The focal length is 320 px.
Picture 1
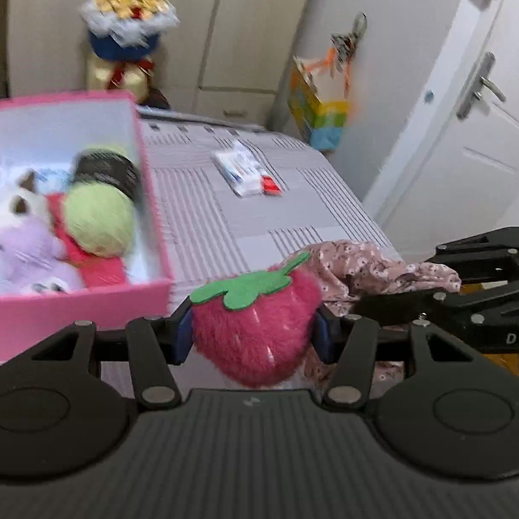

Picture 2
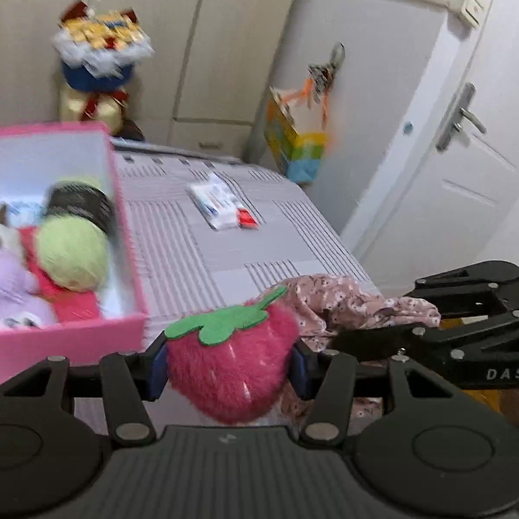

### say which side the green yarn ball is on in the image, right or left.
Left

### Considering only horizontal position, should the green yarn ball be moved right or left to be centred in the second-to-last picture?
Right

